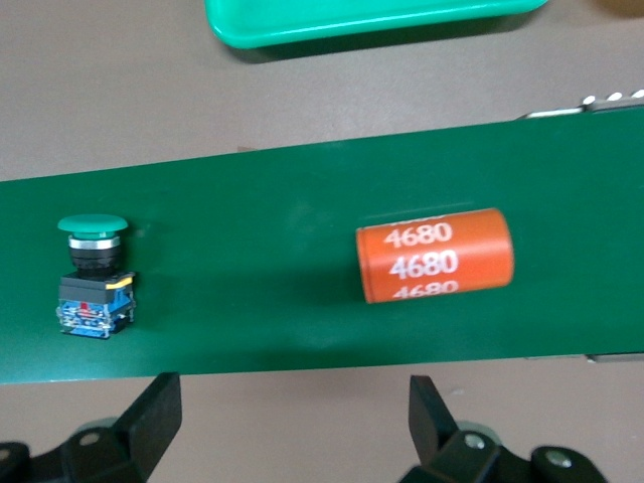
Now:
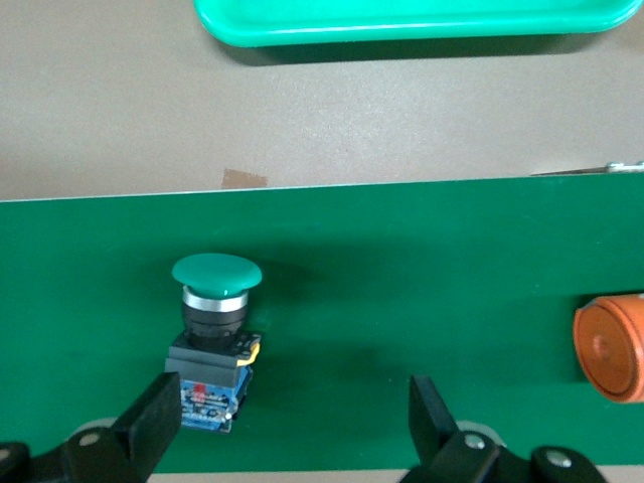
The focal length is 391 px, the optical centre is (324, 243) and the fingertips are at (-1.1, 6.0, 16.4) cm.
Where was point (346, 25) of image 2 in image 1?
[324, 24]
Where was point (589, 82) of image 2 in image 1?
[529, 53]
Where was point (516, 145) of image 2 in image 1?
[472, 110]
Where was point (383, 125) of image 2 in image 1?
[361, 102]
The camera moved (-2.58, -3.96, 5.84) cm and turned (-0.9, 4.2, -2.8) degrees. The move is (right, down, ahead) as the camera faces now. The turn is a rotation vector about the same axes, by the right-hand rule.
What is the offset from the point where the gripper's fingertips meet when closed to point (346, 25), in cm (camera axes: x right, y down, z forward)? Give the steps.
Match in image 1: (324, 24)
Lens distortion: small
Corrected for the turn = (324, 24) rotated by (0.9, -4.2, 2.8) degrees = (306, 15)
Disparity in x = 306 − 346 = -40 px
Pixels from centre = 306 − 324 = -18 px
Depth = (focal length × move right − pixels from centre × move ahead) / disparity = (391 × (-2.58) − (-18) × 5.84) / (-40) = (-1008.78 − (-105.12)) / (-40) = -903.66 / (-40) = 22.6 cm
Right of the camera = (x − centre x) × depth / focal length = (346 − 324) × 22.6 / 391 = 1.3 cm
Down from the camera = (y − centre y) × depth / focal length = (25 − 243) × 22.6 / 391 = -12.6 cm
From the fingertips = (right, down, depth) − fingertips = (1.3, -12.6, 22.6) − (-1.1, 6.0, 16.4) = (2.4, -18.6, 6.2) cm
Between the fingers? no
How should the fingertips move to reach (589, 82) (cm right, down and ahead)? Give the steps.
Match in image 1: (529, 53)
Lens distortion: small
Corrected for the turn = (529, 53) rotated by (0.9, -4.2, 2.8) degrees = (504, 62)
Disparity in x = 504 − 589 = -85 px
Pixels from centre = 504 − 324 = 180 px
Depth = (focal length × move right − pixels from centre × move ahead) / disparity = (391 × (-2.58) − 180 × 5.84) / (-85) = (-1008.78 − 1051.2) / (-85) = -2059.98 / (-85) = 24.2 cm
Right of the camera ≈ 16.6 cm
Down from the camera ≈ -10.1 cm
From the fingertips = (right, down, depth) − fingertips = (16.6, -10.1, 24.2) − (-1.1, 6.0, 16.4) = (17.7, -16.1, 7.8) cm
Between the fingers? no
